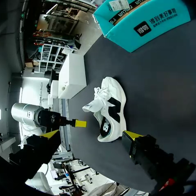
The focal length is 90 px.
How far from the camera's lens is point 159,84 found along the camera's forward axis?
240mm

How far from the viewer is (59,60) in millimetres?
3871

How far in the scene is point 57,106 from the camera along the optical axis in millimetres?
1584

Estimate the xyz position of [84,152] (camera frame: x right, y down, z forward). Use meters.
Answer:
(-0.108, 0.476, 0.635)

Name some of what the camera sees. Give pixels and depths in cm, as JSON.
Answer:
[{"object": "raised tongue", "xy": [91, 106], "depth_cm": 30.6}]

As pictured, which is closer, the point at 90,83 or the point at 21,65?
the point at 90,83

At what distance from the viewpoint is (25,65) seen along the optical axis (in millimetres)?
3415

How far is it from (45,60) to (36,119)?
409.4 cm

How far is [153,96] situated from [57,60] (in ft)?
14.967

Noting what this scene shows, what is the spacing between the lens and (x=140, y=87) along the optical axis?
0.305 metres

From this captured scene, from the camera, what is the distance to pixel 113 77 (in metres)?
0.421

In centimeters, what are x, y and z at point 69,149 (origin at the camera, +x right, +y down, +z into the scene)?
(-45.0, 83.6, 116.2)

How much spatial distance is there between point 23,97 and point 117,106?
5153 mm

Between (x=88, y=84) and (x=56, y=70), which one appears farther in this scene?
(x=56, y=70)

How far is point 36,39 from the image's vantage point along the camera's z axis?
1.981m

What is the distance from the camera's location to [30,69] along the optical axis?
373.8 cm

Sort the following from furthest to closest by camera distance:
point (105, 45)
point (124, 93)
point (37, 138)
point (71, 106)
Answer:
1. point (71, 106)
2. point (105, 45)
3. point (124, 93)
4. point (37, 138)

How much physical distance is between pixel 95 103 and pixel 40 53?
3982mm
